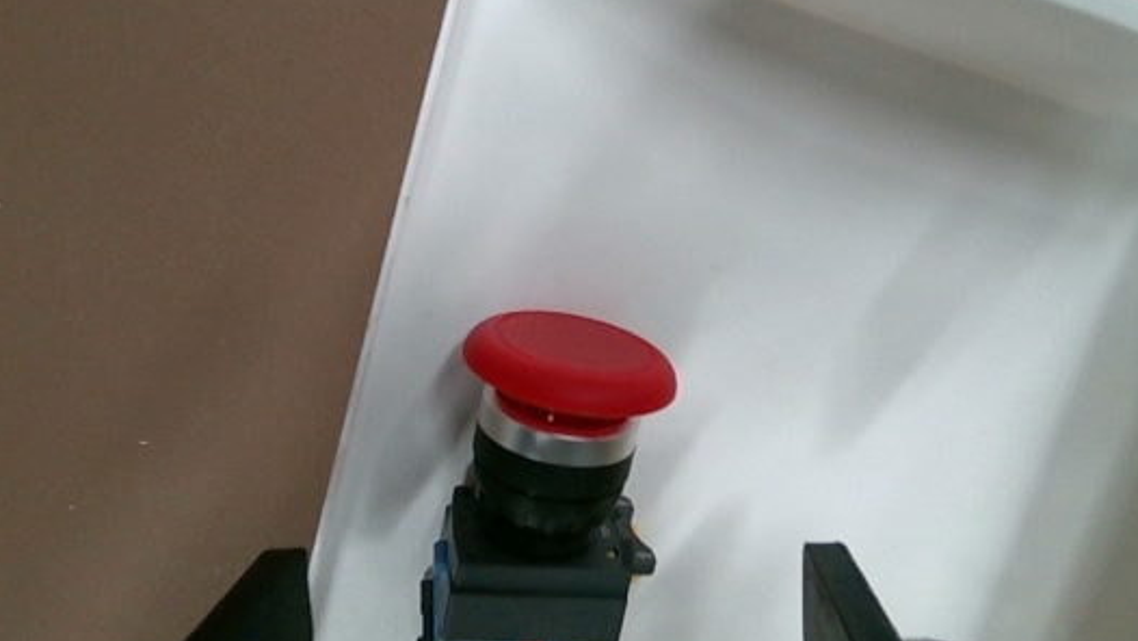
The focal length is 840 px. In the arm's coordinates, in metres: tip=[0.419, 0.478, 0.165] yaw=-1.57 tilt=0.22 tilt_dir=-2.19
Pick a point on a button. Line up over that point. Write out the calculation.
Button: at (537, 535)
Spot straight below the gripper: (555, 559)
Gap right in the picture ≈ -0.005 m
Gap up in the picture ≈ 0.015 m
Picture right, in the arm's axes = (cos(yaw), sin(yaw)) = (cos(-1.57), sin(-1.57)) = (0.001, -1.000)
Picture up, in the arm's axes = (-sin(yaw), cos(yaw)) = (1.000, 0.001)
Move = gap right × picture right + gap up × picture up = -0.005 × (0.001, -1.000) + 0.015 × (1.000, 0.001) = (0.015, 0.005) m
New position = tip + move = (0.419, 0.478) + (0.015, 0.005) = (0.434, 0.483) m
Distance to move = √(0.015² + 0.005²) = 0.016 m
Lined up already (within 0.02 m)? 0.016 < 0.02, so yes
